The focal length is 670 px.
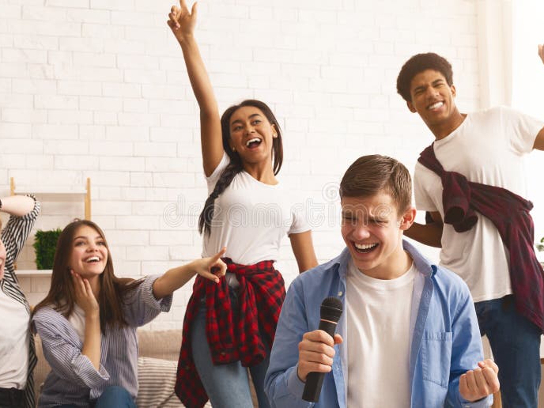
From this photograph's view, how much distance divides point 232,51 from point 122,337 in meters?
2.15

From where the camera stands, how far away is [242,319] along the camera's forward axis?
2098 mm

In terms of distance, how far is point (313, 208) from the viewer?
164 inches

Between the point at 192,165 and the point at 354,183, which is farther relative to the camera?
the point at 192,165

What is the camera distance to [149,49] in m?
4.01

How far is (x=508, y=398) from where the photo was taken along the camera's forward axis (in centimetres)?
213

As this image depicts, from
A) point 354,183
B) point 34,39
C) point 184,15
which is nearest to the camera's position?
point 354,183

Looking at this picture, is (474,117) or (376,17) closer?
(474,117)

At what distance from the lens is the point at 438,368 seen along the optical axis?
1572 mm

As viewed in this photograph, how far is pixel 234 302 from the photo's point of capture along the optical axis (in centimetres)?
215

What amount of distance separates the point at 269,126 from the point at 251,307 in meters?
0.64

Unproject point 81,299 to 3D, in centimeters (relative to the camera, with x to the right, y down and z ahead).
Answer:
(-72, 36, 253)

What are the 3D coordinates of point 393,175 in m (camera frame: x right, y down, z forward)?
(0.30, -0.07, 1.67)

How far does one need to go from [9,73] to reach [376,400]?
10.2ft

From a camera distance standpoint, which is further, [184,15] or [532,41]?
[532,41]

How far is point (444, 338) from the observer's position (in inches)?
63.3

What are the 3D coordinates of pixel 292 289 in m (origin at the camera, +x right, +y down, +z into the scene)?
(0.05, 0.22, 1.70)

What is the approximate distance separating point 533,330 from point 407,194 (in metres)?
0.76

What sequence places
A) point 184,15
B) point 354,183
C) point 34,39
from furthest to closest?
point 34,39, point 184,15, point 354,183

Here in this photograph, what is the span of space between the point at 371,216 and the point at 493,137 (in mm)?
852

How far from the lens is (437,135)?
8.00 feet

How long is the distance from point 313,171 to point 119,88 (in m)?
1.27

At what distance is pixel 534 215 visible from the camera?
4153mm
